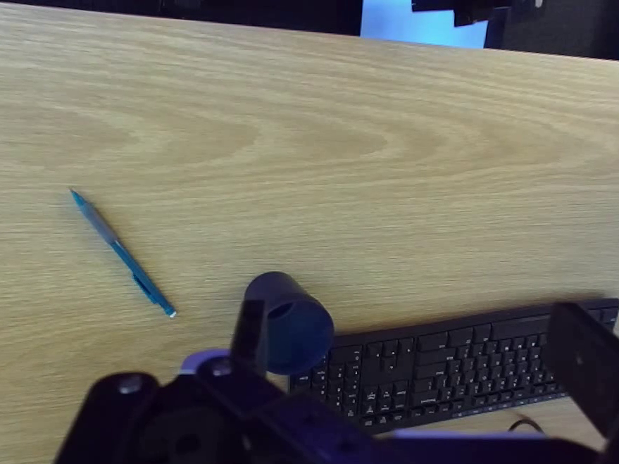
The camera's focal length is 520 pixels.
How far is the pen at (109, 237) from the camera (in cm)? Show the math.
Real size ≈ 14.5 cm
Opposite edges: (71, 188), (172, 317)
Size in pixels = √((172 - 71)² + (317 - 188)²) = 164 px
Depth = focal length · real size / size in pixels = 520 · 14.5 / 164 = 46.0 cm
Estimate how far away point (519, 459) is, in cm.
9.0
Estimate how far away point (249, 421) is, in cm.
9.5
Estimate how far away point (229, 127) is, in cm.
43.9
